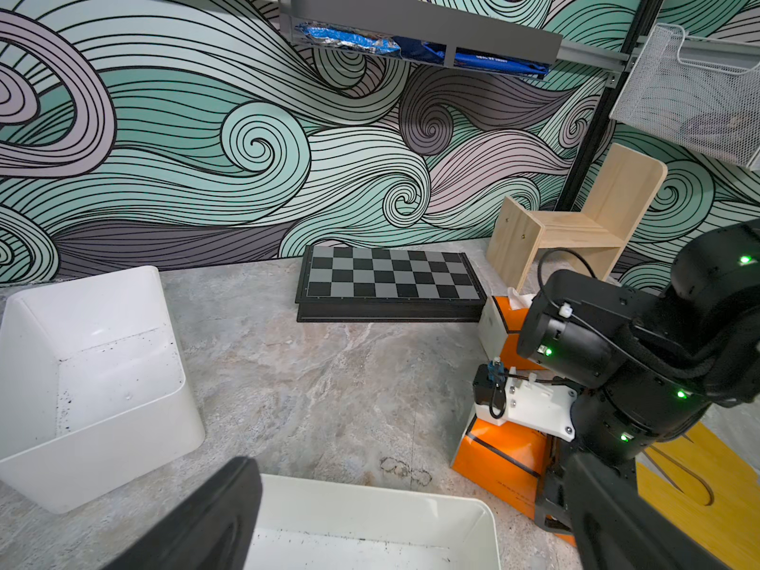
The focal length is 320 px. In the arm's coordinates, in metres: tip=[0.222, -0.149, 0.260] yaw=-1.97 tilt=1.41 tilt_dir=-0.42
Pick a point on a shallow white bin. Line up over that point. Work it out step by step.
Shallow white bin: at (371, 498)
Where the gripper would land: below the image
Gap right in the image: about -0.006 m
Gap up in the image: about 0.066 m
Image right, in the arm's axes = (cos(yaw), sin(yaw)) = (cos(-1.97), sin(-1.97)) = (-0.389, -0.921)
Image up, in the arm's axes = (-sin(yaw), cos(yaw)) = (0.921, -0.389)
Move = gap right * image right + gap up * image up = -0.006 * (-0.389, -0.921) + 0.066 * (0.921, -0.389) = (0.063, -0.020) m
Goal = tip + move = (0.222, -0.149) + (0.063, -0.020) = (0.285, -0.169) m
Distance to move = sqrt(0.063^2 + (-0.020)^2) = 0.066 m
Lined up before moving (within 0.02 m)? 0.066 >= 0.02, so no
